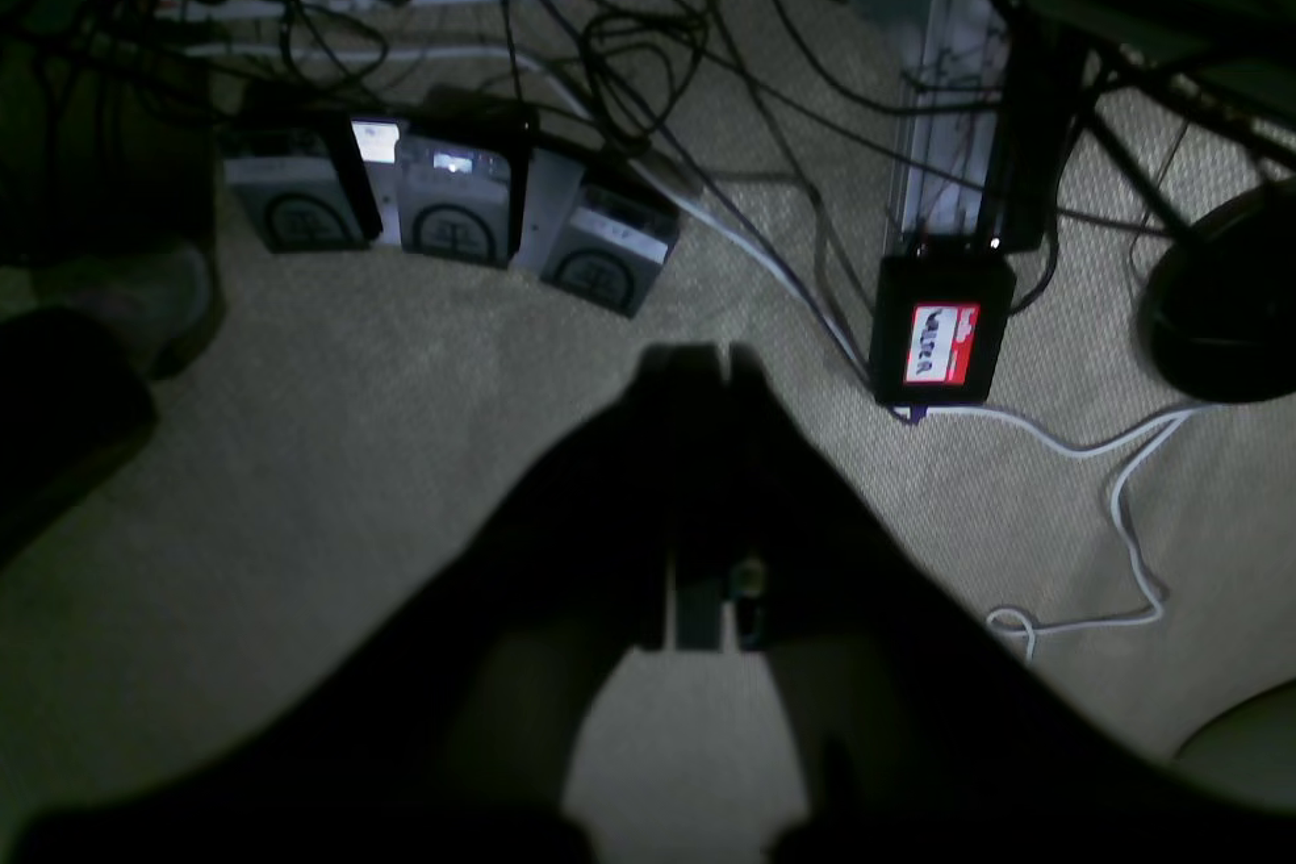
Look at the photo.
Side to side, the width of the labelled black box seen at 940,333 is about 10 cm.
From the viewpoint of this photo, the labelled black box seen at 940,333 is 58 cm away.
